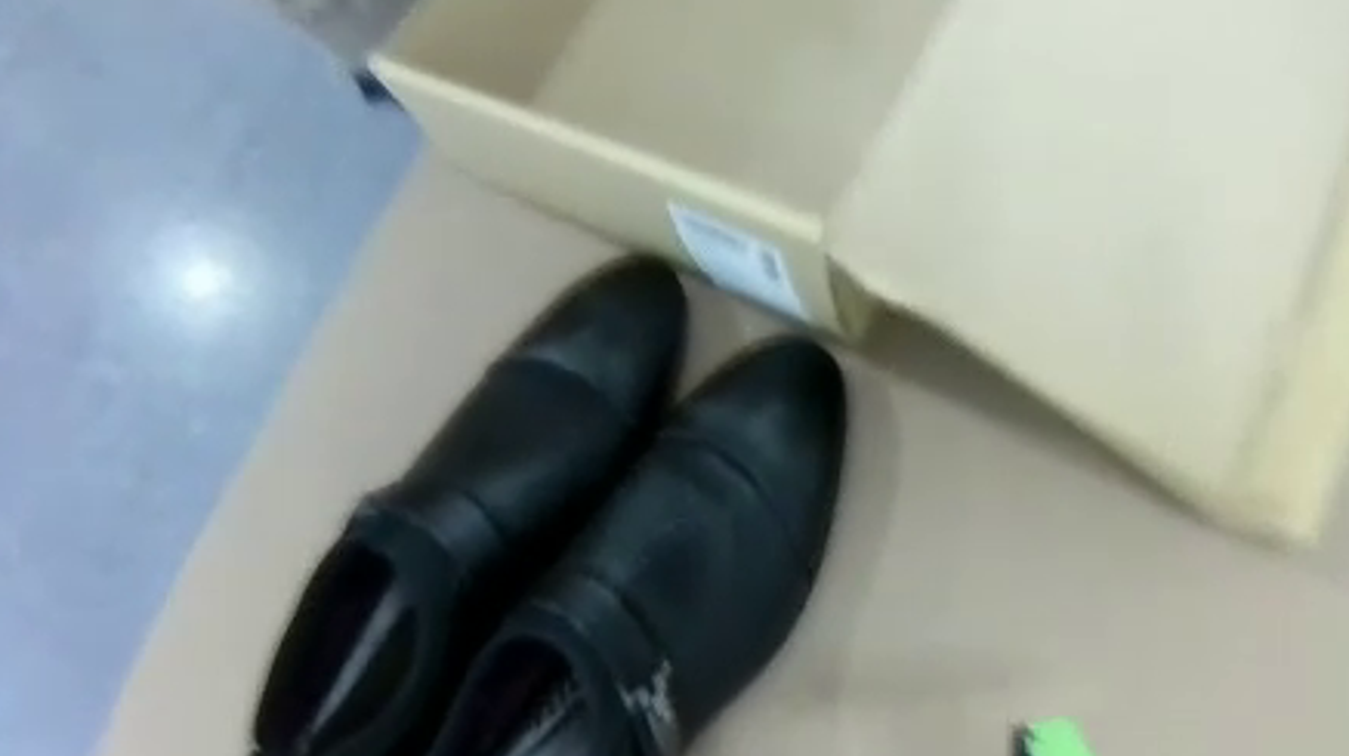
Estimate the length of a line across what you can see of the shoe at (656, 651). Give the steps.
Real size ≈ 8.7 cm
Opposite edges: (552, 567), (723, 705)
Apparent size = √((723 - 552)² + (705 - 567)²) = 220 px
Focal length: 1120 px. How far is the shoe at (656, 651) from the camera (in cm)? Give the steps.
Distance = focal length × real size / apparent size = 1120 × 8.7 / 220 = 44.3 cm
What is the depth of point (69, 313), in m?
1.833
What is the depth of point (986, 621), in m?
0.447
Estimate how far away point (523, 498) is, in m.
0.443
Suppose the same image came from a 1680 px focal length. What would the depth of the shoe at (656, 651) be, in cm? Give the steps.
Distance = focal length × real size / apparent size = 1680 × 8.7 / 220 = 66.4 cm
